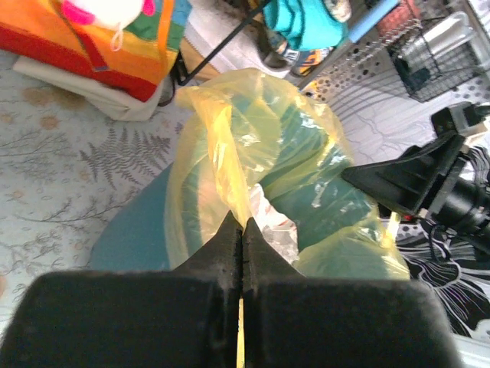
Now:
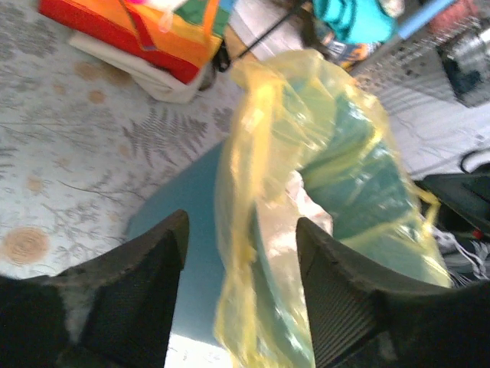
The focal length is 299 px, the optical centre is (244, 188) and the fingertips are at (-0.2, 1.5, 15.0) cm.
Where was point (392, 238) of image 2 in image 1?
[353, 240]
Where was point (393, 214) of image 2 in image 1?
[354, 217]
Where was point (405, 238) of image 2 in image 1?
[365, 239]
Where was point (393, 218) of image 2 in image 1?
[354, 221]
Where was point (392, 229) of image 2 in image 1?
[353, 232]
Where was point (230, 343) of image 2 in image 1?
out of view
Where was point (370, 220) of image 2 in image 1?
[333, 225]
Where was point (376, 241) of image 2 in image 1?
[337, 244]
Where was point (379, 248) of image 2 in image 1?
[340, 251]
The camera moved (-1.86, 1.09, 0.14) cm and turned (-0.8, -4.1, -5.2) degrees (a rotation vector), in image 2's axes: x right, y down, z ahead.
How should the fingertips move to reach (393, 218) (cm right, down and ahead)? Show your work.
Match in image 1: (354, 221)
Lens distortion: small
With the camera's turn undone = (354, 221) rotated by (0.8, 4.1, 5.2) degrees = (375, 229)
Disparity in x = 375 − 393 = -18 px
Pixels from centre = 375 − 244 = 131 px
Depth = (focal length × move right − pixels from centre × move ahead) / disparity = (299 × (-1.86) − 131 × 0.14) / (-18) = (-556.14 − 18.34) / (-18) = -574.48 / (-18) = 31.9 cm
Right of the camera ≈ 16.1 cm
Down from the camera ≈ 3.2 cm
From the fingertips = (right, down, depth) − fingertips = (16.1, 3.2, 31.9) − (-0.2, 1.5, 15.0) = (16.3, 1.7, 16.9) cm
If I closed now, would that point be between the fingertips? no
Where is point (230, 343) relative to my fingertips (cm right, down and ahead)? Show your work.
Match in image 1: out of view, so can't triangulate
Estimated depth ≈ 18.1 cm
Right of the camera = (x − centre x) × depth / focal length = (230 − 244) × 18.1 / 299 = -0.8 cm
Down from the camera = (y − centre y) × depth / focal length = (343 − 188) × 18.1 / 299 = 9.4 cm
From the fingertips = (right, down, depth) − fingertips = (-0.8, 9.4, 18.1) − (-0.2, 1.5, 15.0) = (-0.6, 7.9, 3.1) cm
If I closed now, would that point be between the fingertips? no
